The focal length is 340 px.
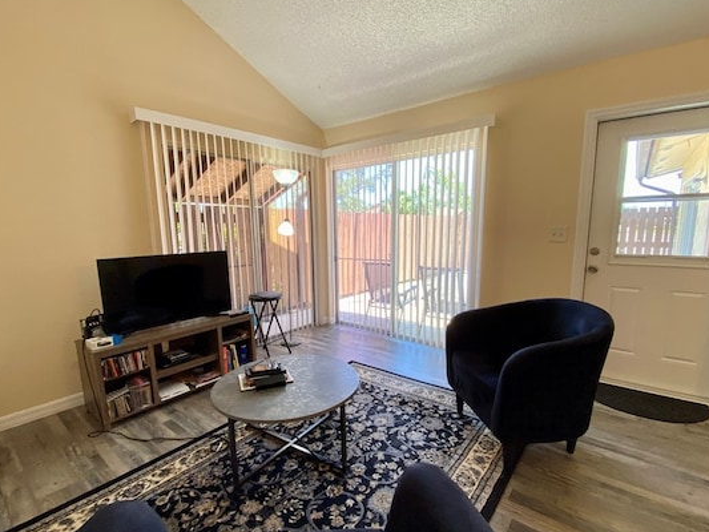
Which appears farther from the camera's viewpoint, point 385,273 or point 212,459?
point 385,273

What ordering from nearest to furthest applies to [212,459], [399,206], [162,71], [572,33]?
[212,459] < [572,33] < [162,71] < [399,206]

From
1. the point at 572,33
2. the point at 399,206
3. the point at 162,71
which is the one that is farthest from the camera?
the point at 399,206

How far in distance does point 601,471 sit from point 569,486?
0.25 meters

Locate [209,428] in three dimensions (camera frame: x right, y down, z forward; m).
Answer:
(-0.94, 1.06, 2.14)

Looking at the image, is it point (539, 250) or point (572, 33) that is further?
point (539, 250)

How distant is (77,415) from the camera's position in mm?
2321

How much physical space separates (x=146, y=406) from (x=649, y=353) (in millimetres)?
3725

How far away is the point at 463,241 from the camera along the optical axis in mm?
3271

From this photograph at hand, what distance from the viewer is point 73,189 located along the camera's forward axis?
241 cm

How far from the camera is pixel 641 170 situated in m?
2.51

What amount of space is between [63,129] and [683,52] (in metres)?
4.19

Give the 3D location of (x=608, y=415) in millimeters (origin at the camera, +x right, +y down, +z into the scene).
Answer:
(1708, 1012, 2240)

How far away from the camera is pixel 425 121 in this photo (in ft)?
11.3

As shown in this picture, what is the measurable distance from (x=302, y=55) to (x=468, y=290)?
2.67 metres

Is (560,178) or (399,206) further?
(399,206)

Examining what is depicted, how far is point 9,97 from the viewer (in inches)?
84.0

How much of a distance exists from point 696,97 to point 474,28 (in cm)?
152

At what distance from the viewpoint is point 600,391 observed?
256 centimetres

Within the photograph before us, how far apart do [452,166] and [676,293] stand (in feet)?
6.47

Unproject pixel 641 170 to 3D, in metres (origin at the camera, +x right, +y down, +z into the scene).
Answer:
(2.10, -0.69, 2.51)

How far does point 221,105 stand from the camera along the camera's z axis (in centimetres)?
322

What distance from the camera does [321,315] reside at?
4.40 metres
